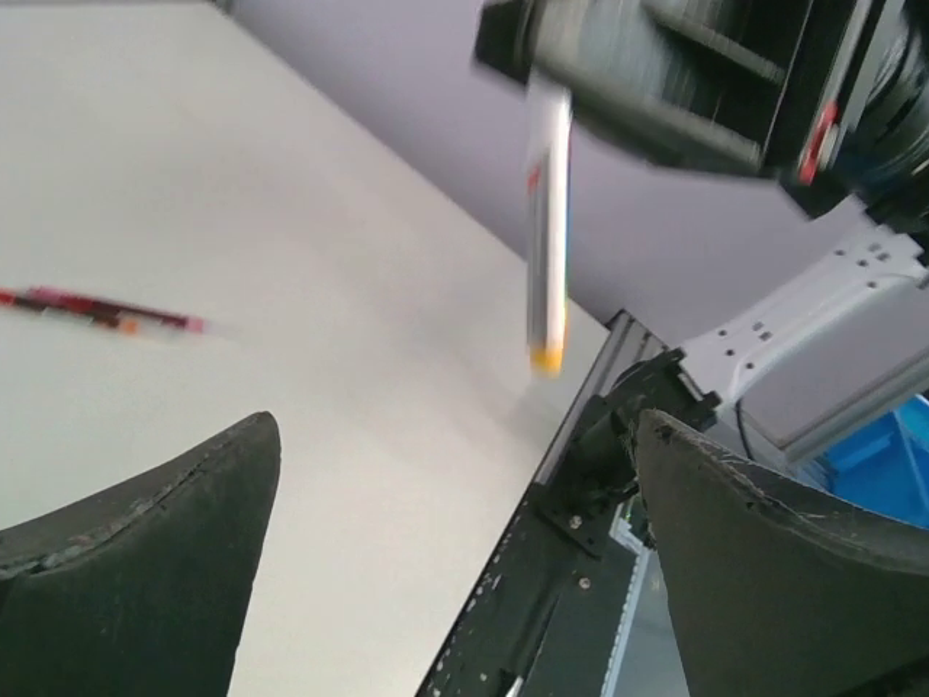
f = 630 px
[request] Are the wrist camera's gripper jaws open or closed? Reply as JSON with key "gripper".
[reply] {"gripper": "open"}
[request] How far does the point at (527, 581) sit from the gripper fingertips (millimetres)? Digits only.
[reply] 389
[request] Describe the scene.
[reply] Two dark gripper fingers reach in from the bottom corners over a pale tabletop, where slim, marker-like items with pink and orange ends lie at the left. At the upper right, another dark robot gripper is blurred and appears to hold a slender pen-like object with a yellow-orange tip. Behind it are a pale purplish-grey wall or panel, a black mount with a white perforated bar, and something bright blue at the right edge.
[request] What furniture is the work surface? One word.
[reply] Table
